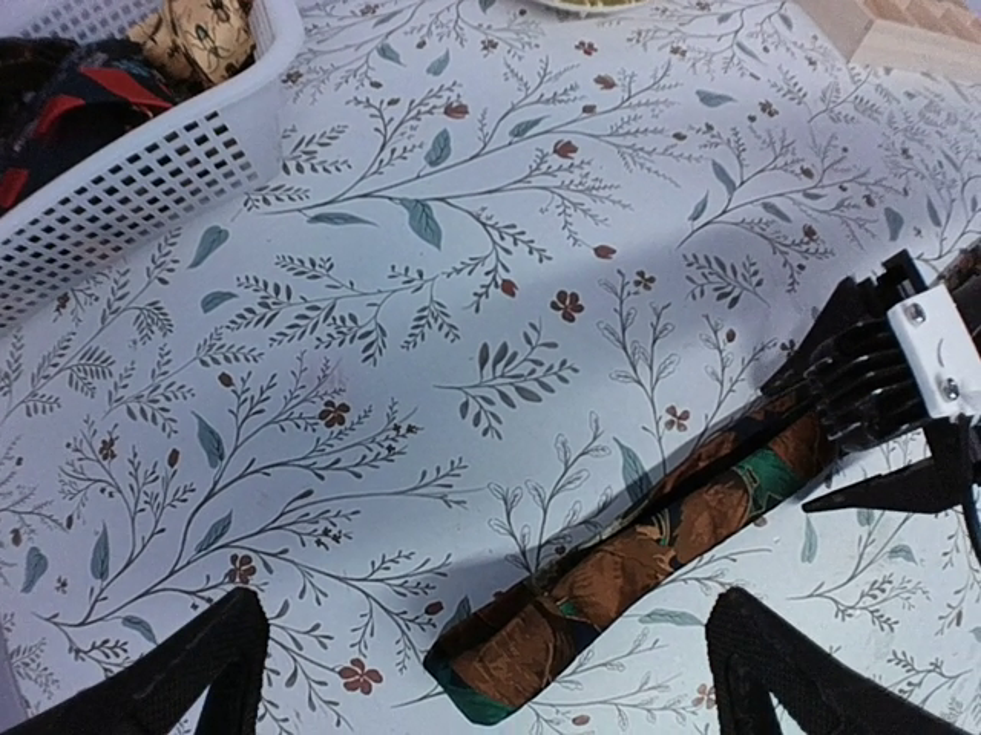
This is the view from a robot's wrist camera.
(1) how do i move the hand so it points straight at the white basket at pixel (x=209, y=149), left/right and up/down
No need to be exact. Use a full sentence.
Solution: In the plane perpendicular to the gripper's axis, the tool must move to align with the white basket at pixel (x=209, y=149) by 14 cm left and 9 cm up.
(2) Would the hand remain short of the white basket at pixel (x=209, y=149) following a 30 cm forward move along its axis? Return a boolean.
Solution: False
